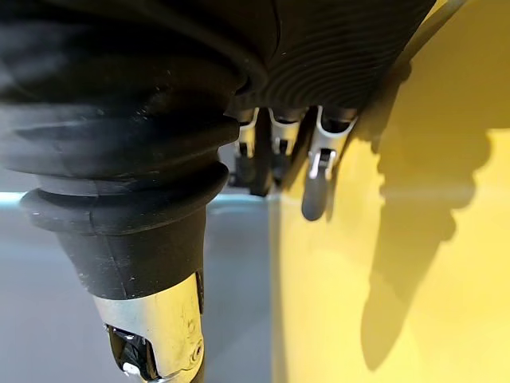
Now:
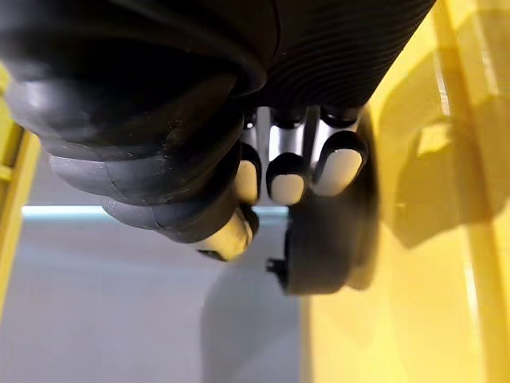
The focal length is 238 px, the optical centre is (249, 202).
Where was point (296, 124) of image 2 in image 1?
moved
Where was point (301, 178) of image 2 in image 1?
moved
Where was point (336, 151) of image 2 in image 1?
moved
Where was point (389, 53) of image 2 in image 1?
on the gripper
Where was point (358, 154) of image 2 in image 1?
moved
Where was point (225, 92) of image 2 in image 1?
on the gripper
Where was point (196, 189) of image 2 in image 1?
on the gripper
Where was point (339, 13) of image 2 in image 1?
on the gripper
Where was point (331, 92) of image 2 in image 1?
on the gripper
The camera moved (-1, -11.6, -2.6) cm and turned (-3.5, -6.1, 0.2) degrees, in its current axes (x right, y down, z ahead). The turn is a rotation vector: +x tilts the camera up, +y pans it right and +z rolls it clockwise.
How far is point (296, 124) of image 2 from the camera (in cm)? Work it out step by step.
In image 1: it moved, so can't triangulate
Estimated depth ≈ 10.5 cm
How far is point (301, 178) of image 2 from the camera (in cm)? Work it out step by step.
In image 1: it moved, so can't triangulate
Estimated depth ≈ 10.7 cm
